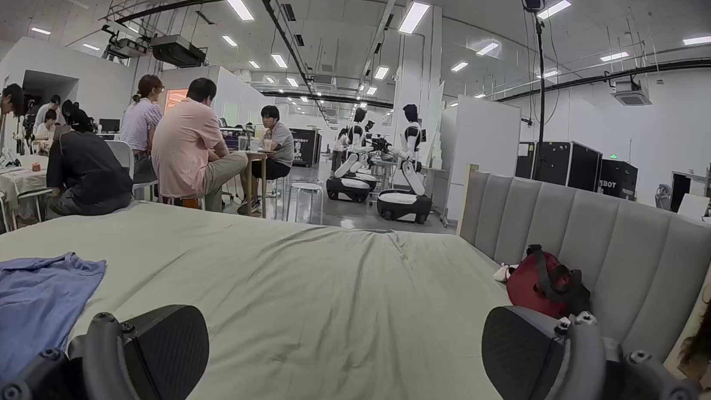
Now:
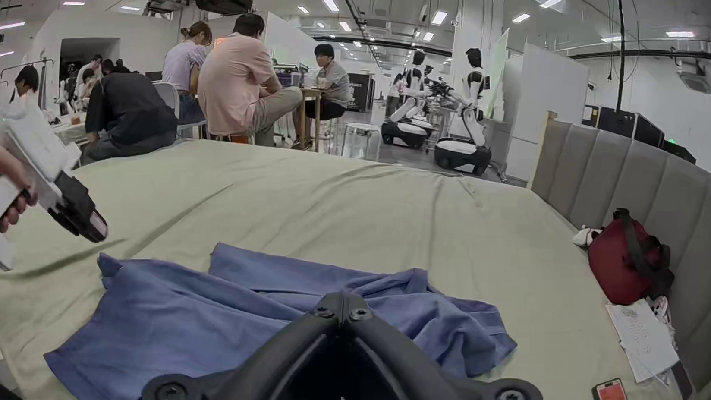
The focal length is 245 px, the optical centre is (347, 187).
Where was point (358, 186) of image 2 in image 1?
[296, 250]
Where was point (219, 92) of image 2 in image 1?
[171, 156]
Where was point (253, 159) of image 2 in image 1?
[204, 225]
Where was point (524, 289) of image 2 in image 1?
[437, 327]
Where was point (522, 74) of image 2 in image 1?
[457, 124]
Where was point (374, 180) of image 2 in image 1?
[310, 243]
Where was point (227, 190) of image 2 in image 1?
[183, 257]
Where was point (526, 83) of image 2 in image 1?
[462, 131]
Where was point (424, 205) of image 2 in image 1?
[353, 263]
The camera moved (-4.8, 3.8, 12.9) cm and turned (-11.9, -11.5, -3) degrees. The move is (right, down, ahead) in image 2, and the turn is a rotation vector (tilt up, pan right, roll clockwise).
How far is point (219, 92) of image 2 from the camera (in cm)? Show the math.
Match in image 1: (171, 156)
Lens distortion: too large to triangulate
Depth: about 125.5 cm
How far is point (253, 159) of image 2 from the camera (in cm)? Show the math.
Match in image 1: (204, 225)
Lens distortion: too large to triangulate
Depth: about 90.0 cm
